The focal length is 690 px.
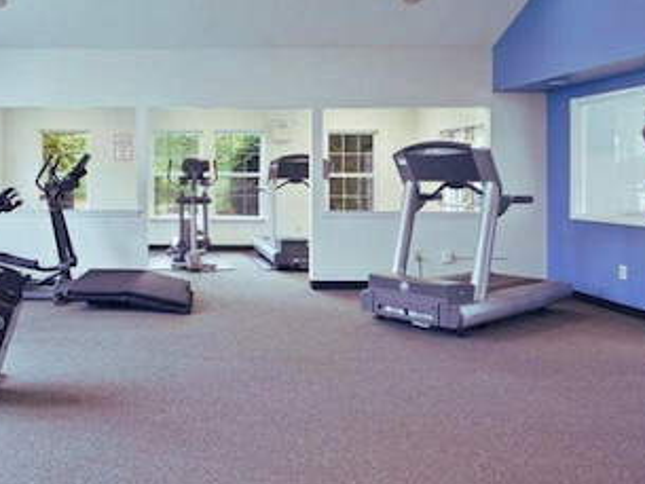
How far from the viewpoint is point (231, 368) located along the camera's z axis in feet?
14.3

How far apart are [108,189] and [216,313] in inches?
199

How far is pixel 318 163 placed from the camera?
7.25 metres

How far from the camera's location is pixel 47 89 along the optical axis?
6688 millimetres

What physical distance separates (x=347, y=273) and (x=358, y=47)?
7.71 ft

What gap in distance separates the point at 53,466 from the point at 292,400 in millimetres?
1365

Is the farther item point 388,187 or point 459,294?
point 388,187

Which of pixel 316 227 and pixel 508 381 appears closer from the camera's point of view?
pixel 508 381

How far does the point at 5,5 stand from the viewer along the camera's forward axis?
19.6ft

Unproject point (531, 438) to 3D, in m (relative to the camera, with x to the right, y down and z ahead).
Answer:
(0.96, 0.91, 3.44)

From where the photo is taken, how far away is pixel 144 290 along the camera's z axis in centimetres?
596

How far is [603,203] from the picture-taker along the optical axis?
6745mm

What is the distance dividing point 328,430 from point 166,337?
2108 millimetres

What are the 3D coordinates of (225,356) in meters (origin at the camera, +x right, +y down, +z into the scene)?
(-0.67, 0.76, 4.65)

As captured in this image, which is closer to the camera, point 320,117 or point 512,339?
point 512,339

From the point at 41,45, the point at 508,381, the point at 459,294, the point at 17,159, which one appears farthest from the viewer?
the point at 17,159

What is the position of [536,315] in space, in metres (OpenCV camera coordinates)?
(1.81, 0.62, 6.30)

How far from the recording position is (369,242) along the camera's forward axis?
24.1 feet

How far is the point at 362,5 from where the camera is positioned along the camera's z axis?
641 cm

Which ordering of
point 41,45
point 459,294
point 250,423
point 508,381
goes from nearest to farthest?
point 250,423
point 508,381
point 459,294
point 41,45

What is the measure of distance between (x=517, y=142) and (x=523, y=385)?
146 inches

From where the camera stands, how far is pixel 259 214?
35.7ft

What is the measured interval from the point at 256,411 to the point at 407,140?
24.8 ft
